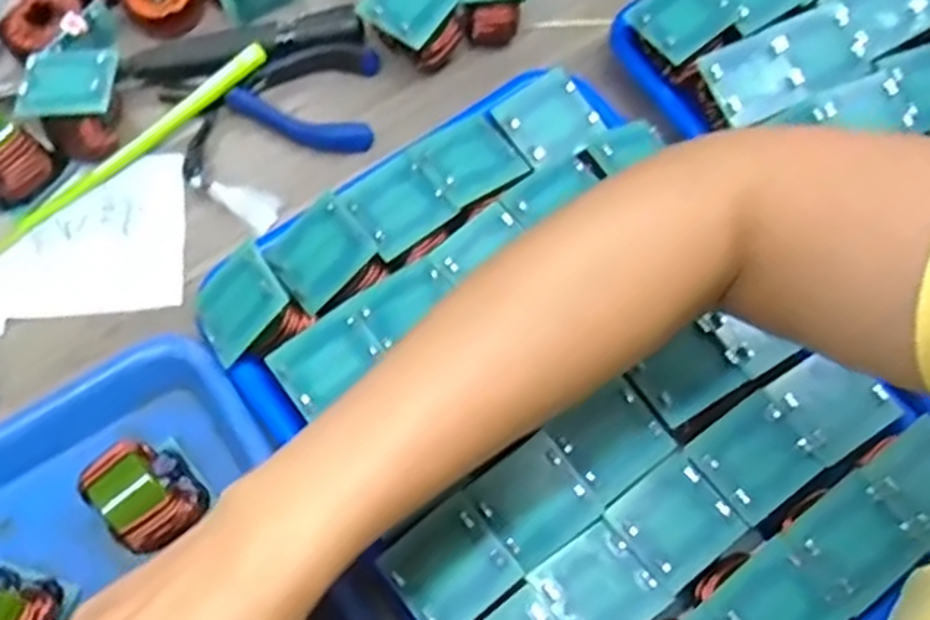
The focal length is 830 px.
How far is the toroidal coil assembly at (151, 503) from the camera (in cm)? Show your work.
Edge pixels: (109, 448), (178, 538)
Actual span: about 5.2 cm
Span in the image = sqrt((178 - 109)^2 + (538 - 448)^2) = 113 px
Depth = focal length * actual span / span in the image = 830 * 5.2 / 113 = 38.2 cm
